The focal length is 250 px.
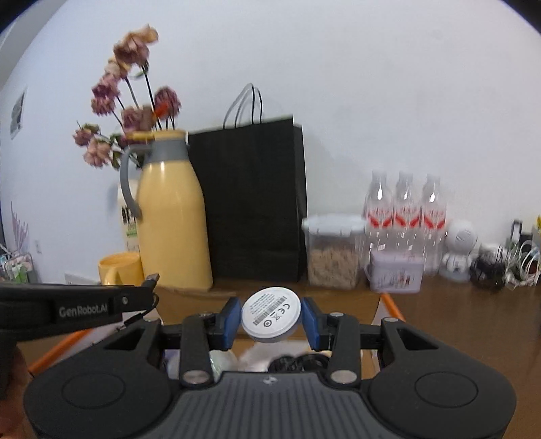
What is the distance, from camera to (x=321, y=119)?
511 millimetres

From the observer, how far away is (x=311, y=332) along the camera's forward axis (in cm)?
10.3

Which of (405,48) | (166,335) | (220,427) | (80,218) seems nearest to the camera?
(220,427)

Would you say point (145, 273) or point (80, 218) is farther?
point (80, 218)

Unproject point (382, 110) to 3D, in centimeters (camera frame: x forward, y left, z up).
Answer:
(46.5, -24.9, 29.7)

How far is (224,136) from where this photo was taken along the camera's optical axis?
0.49 metres

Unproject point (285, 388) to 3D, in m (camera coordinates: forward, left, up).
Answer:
(0.052, -0.003, -0.034)

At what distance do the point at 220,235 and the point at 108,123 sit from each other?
638 millimetres

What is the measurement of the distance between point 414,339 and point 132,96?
2.930 ft

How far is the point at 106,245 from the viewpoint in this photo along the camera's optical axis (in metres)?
0.81

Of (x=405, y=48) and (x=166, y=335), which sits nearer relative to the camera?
(x=166, y=335)

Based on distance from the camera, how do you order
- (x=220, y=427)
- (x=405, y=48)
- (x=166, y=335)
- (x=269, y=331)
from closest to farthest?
(x=220, y=427), (x=166, y=335), (x=269, y=331), (x=405, y=48)

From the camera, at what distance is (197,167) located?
52.3 centimetres

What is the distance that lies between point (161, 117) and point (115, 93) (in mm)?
162

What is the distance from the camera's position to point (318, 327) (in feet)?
0.32

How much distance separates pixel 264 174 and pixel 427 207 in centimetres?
34.8

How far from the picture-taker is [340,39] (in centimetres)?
43.5

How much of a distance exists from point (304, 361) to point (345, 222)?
338 mm

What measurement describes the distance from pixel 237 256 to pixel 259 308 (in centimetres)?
39.2

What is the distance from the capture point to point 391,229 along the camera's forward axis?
1.576 ft

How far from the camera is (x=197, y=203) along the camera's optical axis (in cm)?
43.5

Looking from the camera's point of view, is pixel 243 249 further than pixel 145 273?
Yes

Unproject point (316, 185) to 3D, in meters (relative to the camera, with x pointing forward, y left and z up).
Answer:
(0.555, -0.103, 0.132)
